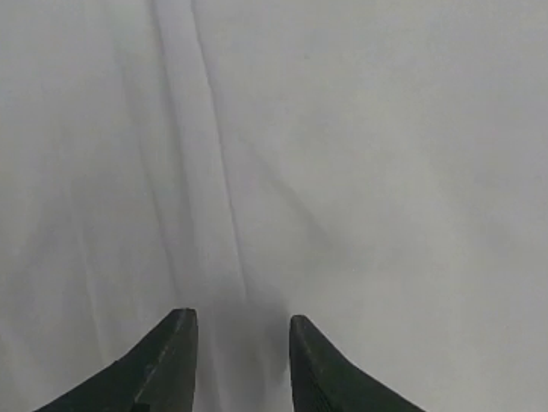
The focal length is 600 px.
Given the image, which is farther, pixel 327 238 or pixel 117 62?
pixel 327 238

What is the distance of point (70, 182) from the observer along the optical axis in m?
0.15

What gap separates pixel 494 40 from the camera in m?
0.16

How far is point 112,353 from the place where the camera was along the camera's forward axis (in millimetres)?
164

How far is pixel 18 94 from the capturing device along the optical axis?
0.14m

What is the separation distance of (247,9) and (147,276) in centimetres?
7.3

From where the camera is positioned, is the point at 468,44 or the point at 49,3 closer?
the point at 49,3

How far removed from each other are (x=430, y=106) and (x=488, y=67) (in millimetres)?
18

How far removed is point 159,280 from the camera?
16.0 cm

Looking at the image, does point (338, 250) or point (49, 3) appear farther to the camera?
point (338, 250)

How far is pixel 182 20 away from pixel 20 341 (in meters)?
0.10

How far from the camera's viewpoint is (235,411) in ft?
0.58

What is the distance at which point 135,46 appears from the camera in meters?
0.14

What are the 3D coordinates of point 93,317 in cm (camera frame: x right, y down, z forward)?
(-5.0, 3.1, 16.0)

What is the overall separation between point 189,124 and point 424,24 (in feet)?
0.21

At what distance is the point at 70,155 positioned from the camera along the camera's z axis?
0.483 feet

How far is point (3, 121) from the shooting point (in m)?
0.14

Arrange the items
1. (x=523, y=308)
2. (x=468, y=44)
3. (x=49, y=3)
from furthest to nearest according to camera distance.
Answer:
(x=523, y=308), (x=468, y=44), (x=49, y=3)

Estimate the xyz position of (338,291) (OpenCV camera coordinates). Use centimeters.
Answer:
(1.8, 2.5, 17.1)

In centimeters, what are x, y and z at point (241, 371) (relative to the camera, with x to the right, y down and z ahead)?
(-1.0, 4.9, 17.2)

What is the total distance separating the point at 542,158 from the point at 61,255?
0.442 ft

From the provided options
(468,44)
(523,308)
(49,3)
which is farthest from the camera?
(523,308)

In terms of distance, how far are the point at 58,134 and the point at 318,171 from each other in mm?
67
